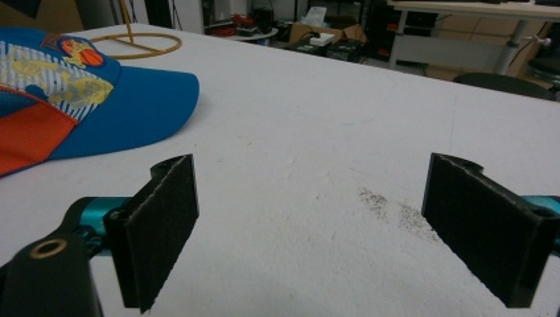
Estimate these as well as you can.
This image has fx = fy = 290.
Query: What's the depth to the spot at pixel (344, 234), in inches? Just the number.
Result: 6.5
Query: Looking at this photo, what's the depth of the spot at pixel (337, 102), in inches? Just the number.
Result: 12.4
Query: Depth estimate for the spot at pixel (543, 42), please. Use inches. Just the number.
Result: 59.3
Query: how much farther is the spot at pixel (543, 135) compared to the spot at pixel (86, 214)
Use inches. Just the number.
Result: 7.9
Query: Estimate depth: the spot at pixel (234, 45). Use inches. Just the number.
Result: 19.8
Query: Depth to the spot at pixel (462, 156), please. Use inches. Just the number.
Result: 9.3
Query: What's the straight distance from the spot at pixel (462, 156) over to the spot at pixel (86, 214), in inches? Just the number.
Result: 10.2
